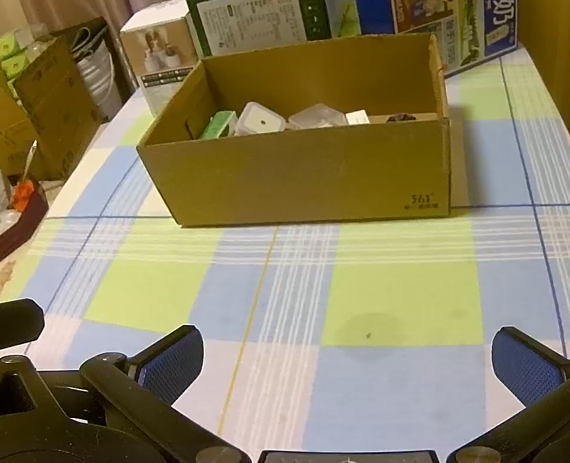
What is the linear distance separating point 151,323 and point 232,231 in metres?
0.148

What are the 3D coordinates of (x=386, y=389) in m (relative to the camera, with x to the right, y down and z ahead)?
(0.082, 0.134, 0.352)

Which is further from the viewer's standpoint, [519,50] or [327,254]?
[519,50]

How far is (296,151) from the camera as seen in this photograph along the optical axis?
1.422 feet

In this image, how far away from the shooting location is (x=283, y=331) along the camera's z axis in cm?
42.0

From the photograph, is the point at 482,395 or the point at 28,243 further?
the point at 28,243

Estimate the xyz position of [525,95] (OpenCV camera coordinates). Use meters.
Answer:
(0.360, -0.209, 0.579)

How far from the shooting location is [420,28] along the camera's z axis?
578mm

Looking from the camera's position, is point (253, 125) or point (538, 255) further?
point (253, 125)

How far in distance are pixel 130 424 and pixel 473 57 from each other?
0.746 meters

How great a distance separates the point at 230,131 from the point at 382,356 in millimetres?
374

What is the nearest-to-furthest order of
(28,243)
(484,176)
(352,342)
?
(352,342) < (484,176) < (28,243)

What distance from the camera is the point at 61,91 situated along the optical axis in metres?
1.338

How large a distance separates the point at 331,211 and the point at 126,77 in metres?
1.566

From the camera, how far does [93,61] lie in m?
1.512

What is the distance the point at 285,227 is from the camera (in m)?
0.516

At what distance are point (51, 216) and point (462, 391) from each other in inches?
25.35

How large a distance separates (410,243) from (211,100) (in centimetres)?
36.6

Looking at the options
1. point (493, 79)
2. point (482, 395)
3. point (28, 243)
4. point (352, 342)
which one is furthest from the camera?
point (28, 243)

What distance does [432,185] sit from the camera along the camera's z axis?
43.0cm

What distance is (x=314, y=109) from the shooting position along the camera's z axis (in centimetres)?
60.5

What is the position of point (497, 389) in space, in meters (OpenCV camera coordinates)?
(0.171, 0.133, 0.319)

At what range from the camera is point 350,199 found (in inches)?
18.41
